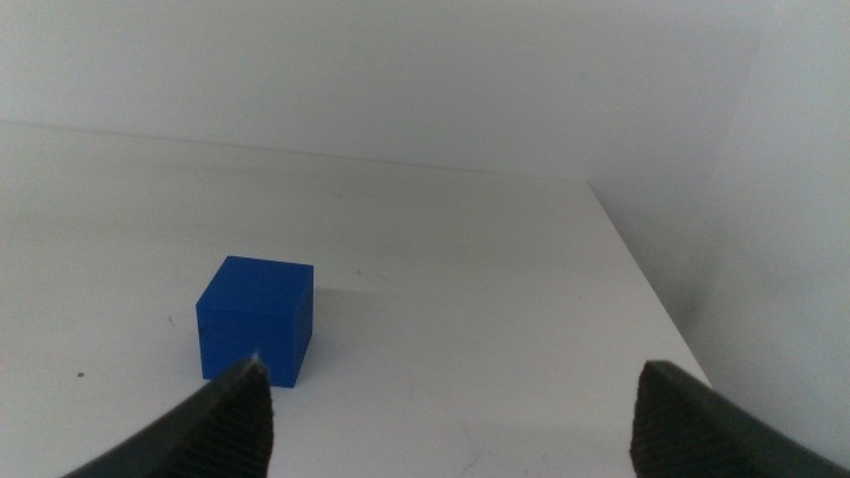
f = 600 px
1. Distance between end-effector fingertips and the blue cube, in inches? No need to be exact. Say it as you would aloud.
Nine inches.
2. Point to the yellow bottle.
No yellow bottle visible.
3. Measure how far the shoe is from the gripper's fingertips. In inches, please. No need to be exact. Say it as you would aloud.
Shoe not visible.
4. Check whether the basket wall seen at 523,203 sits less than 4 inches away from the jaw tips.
No basket wall in view.
